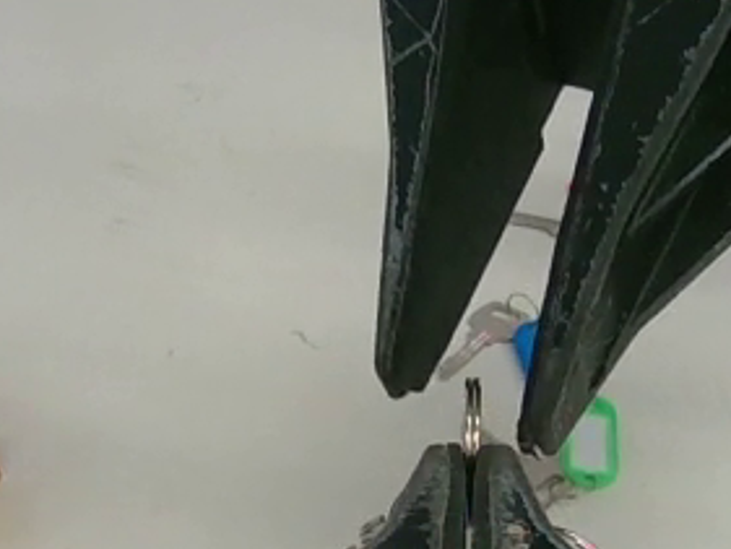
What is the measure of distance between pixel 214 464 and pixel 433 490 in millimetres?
291

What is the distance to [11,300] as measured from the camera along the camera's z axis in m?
0.492

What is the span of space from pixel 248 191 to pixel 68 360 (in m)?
0.139

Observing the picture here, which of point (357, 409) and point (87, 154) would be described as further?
point (87, 154)

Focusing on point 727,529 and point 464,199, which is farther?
point 727,529

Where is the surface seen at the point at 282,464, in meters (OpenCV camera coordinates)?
(-0.031, 0.073, 0.394)

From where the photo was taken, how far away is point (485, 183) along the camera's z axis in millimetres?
179

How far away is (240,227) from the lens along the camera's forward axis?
52.1 cm

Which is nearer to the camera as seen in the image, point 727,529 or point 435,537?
point 435,537

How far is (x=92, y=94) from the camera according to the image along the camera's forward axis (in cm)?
64.9

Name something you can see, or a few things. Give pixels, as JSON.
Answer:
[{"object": "green-tagged key", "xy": [594, 443]}]

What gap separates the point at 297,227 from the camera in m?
0.517

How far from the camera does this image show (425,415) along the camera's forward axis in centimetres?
40.6

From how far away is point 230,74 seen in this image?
653mm

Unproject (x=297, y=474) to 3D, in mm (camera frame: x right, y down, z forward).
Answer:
(-25, 77, 389)

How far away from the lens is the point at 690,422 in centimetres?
38.7

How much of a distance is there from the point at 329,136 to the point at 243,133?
0.050 metres

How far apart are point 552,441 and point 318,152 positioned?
0.427 meters
